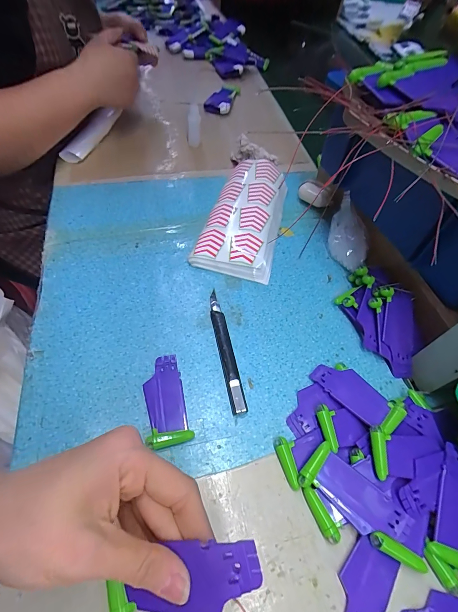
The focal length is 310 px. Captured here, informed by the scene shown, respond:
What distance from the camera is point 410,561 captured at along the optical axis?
24.9 cm

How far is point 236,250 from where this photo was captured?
15.99 inches

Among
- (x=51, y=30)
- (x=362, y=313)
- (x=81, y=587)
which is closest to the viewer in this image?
(x=81, y=587)

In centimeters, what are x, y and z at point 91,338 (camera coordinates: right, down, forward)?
(-15.3, 3.6, 34.9)

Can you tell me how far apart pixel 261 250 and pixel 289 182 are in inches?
6.44

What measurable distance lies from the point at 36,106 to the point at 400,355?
0.568m

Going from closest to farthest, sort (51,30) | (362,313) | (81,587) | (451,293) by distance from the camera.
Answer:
(81,587) < (451,293) < (362,313) < (51,30)

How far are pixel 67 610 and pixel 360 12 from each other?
1.537 meters

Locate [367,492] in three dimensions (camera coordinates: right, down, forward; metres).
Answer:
(0.118, 0.159, 0.269)

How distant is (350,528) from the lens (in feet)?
0.891

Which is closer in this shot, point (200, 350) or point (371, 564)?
point (371, 564)

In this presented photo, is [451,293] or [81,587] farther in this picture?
[451,293]

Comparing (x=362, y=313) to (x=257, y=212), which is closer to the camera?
(x=362, y=313)

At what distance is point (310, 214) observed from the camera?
1.612 feet

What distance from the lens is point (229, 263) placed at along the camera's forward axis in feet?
1.338

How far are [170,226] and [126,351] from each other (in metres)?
0.201

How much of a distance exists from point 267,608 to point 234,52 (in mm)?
1020

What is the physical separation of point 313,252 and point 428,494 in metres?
0.299

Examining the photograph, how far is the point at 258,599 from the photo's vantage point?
242 mm

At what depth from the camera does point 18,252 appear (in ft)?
1.901

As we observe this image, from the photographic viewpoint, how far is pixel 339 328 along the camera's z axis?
381 millimetres

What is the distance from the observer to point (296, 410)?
0.320 meters

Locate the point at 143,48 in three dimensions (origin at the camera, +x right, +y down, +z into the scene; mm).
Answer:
(-151, -452, 554)
